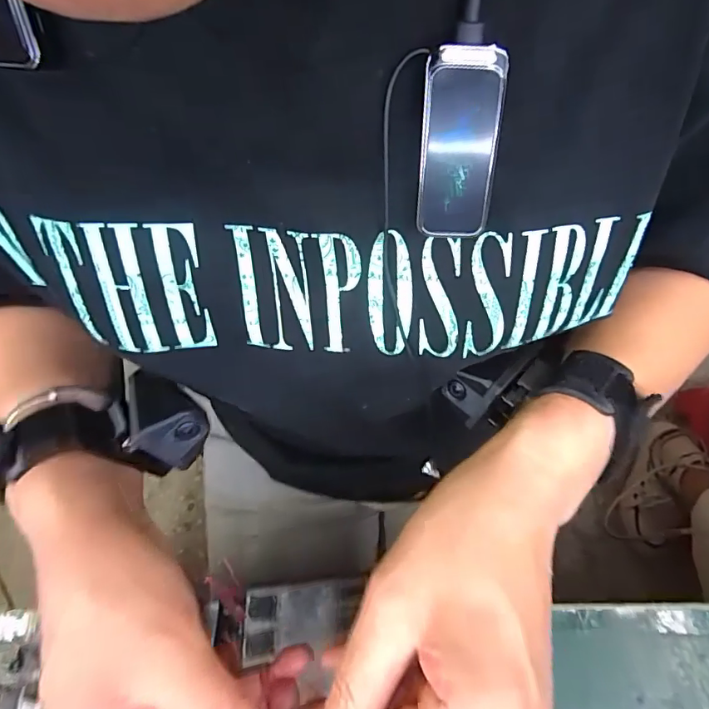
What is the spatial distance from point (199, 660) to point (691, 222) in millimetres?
285

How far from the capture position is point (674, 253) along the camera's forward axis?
0.24m

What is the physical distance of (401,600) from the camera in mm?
179

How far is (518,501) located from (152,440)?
174 millimetres

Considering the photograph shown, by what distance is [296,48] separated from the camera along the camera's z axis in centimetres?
14.6

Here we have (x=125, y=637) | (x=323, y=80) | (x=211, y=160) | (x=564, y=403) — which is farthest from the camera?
(x=564, y=403)

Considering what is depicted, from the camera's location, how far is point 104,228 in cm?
19.7

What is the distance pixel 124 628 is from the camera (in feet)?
0.65

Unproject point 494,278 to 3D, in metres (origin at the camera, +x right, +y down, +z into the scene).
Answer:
(0.059, -0.032, 0.194)

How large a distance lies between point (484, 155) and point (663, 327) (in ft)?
0.51

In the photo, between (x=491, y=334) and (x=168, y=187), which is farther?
(x=491, y=334)

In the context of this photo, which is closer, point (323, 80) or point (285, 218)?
point (323, 80)

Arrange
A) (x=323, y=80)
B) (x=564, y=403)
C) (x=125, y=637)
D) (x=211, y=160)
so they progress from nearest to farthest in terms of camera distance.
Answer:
(x=323, y=80) → (x=211, y=160) → (x=125, y=637) → (x=564, y=403)

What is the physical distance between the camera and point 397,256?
0.638 ft

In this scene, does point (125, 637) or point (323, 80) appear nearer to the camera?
point (323, 80)

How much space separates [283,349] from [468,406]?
3.90 inches

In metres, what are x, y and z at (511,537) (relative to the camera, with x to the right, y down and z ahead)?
(0.058, 0.066, 0.180)

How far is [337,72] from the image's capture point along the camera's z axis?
15.0cm

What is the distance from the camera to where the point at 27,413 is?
0.847ft

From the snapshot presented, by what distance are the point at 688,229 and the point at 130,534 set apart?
0.29 m

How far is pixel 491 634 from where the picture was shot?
160 mm

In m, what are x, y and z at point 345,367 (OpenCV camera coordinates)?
(-0.004, 0.005, 0.239)

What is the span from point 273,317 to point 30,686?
0.24 metres
